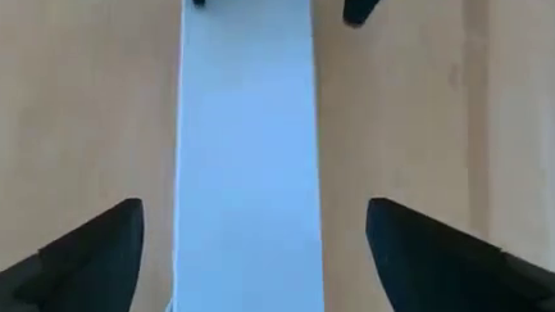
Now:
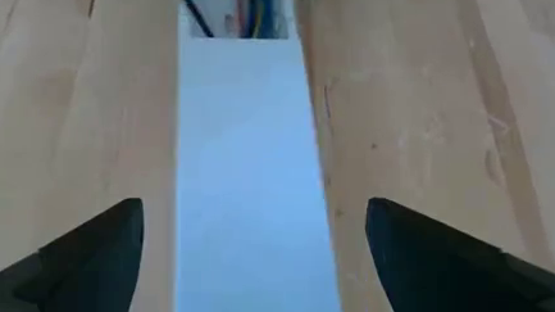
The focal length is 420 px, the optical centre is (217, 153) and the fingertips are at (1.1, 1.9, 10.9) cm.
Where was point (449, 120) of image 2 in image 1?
[427, 31]
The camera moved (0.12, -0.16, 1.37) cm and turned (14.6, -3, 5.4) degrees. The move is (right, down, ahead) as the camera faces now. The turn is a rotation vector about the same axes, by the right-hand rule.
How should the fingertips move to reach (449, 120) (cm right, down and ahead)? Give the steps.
Same point in image 1: (427, 31)
Lens distortion: small
Without the rotation = (427, 31) rotated by (-14.6, 3, -5.4) degrees = (437, 120)
Disparity in x = 437 − 449 = -12 px
Pixels from centre = 437 − 217 = 220 px
Depth = (focal length × move right − pixels from centre × move ahead) / disparity = (420 × 0.12 − 220 × 1.37) / (-12) = (50.4 − 301.4) / (-12) = -251 / (-12) = 20.9 cm
Right of the camera ≈ 11.7 cm
Down from the camera ≈ -1.7 cm
From the fingertips = (right, down, depth) − fingertips = (11.7, -1.7, 20.9) − (1.1, 1.9, 10.9) = (10.6, -3.6, 10.0) cm
Between the fingers? no
